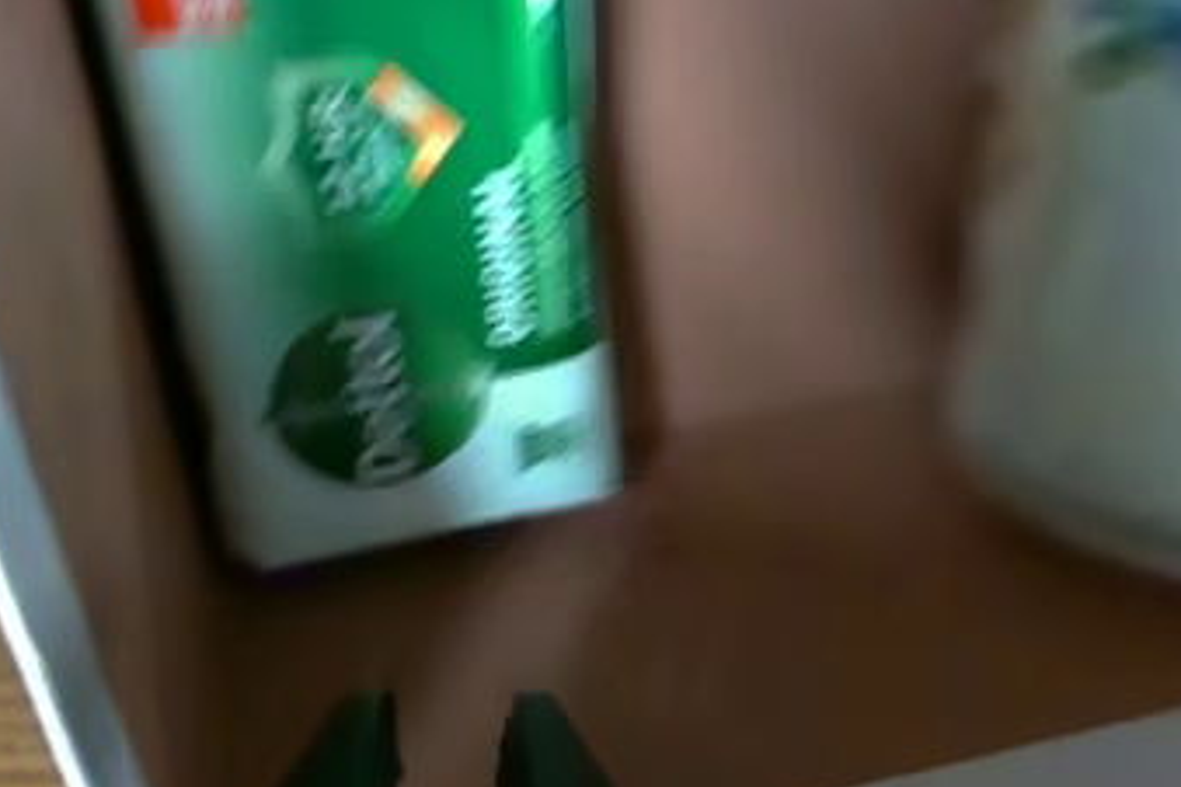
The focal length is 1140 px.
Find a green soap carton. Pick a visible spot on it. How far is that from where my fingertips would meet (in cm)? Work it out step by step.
Where the fingertips would meet: at (445, 743), depth ≈ 9.5 cm
Green soap carton: at (343, 5), depth ≈ 13.0 cm
Ahead = object depth − fingertip depth = 13.0 − 9.5 = 3.5 cm
Right of the fingertips ≈ -1.2 cm
Down from the fingertips ≈ -7.3 cm
Total distance = √(ahead² + right² + down²) = √(3.5² + (-1.2)² + (-7.3)²) = 8.2 cm
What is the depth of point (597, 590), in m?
0.161
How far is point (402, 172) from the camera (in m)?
0.138
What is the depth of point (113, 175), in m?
0.145
